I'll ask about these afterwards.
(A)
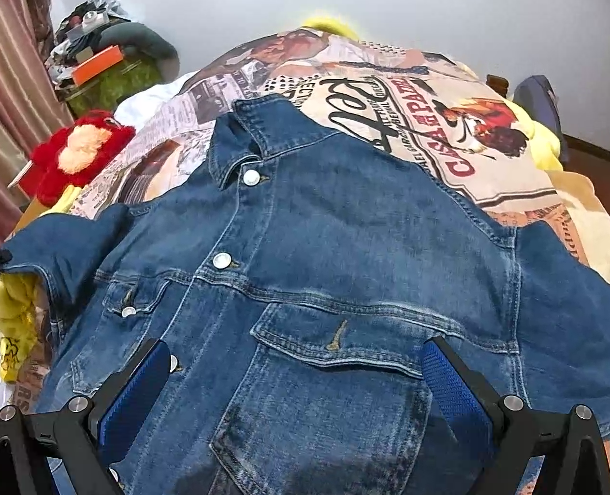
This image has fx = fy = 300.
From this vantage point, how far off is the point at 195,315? 8.9 inches
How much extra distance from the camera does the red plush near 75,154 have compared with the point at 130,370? 16.7 inches
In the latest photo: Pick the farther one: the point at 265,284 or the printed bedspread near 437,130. The printed bedspread near 437,130
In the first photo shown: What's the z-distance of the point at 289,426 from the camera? 5.8 inches
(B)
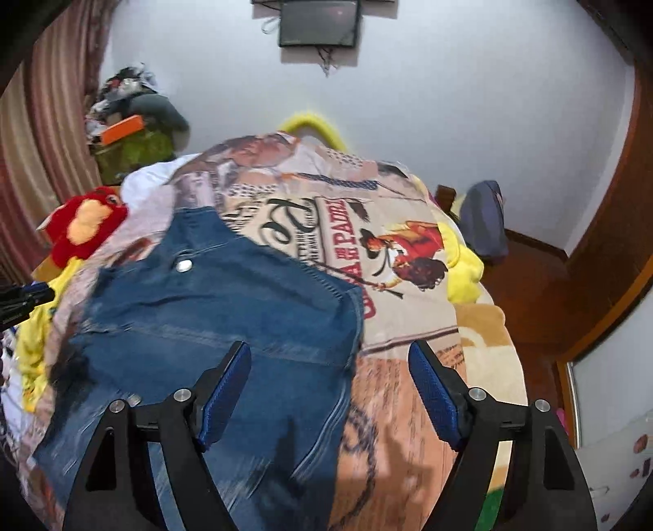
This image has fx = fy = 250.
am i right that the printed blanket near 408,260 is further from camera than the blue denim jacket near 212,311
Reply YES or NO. YES
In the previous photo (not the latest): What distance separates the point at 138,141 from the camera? 21.1 inches
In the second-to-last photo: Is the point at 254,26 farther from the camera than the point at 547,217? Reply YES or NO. YES
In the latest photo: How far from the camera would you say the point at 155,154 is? 48.7 inches
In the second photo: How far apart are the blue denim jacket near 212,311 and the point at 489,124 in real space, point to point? 60.8 inches
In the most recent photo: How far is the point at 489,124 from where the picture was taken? 39.7 inches
